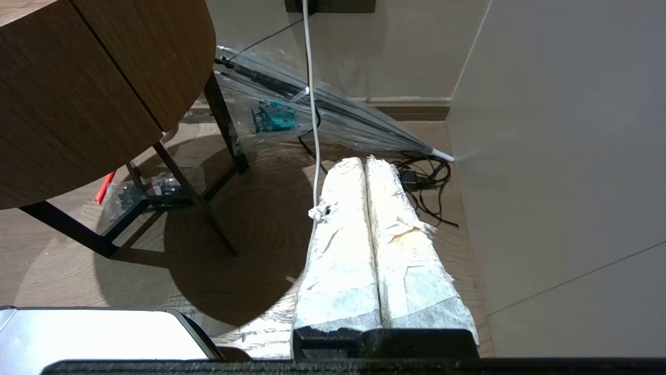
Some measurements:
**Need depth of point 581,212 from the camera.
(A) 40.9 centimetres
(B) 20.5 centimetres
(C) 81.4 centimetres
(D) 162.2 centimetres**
A

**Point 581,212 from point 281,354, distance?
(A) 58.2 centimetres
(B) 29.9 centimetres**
A

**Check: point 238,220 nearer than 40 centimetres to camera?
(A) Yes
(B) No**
B

